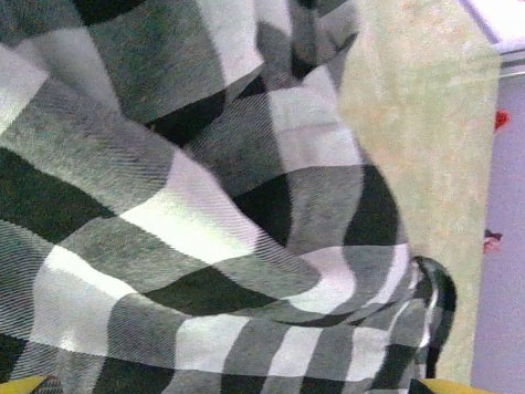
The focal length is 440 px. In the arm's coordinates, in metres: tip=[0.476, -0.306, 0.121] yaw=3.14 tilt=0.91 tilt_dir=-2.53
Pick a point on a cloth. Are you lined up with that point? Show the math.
Cloth: at (132, 204)
Going straight down, the gripper lands at: (49, 308)
Offset right in the image ~ 0.004 m
Offset up in the image ~ 0.038 m
Image right, in the arm's axes = (cos(yaw), sin(yaw)) = (cos(3.14), sin(3.14)) = (-1.000, 0.002)
Image up, in the arm's axes = (-sin(yaw), cos(yaw)) = (-0.002, -1.000)
Move = offset right * image right + offset up * image up = 0.004 * (-1.000, 0.002) + 0.038 * (-0.002, -1.000) = (-0.004, -0.038) m
New position = tip + move = (0.476, -0.306) + (-0.004, -0.038) = (0.472, -0.344) m
Length of the move = sqrt((-0.004)**2 + (-0.038)**2) = 0.038 m
Lined up (within 0.02 m)? 0.038 >= 0.02, so no
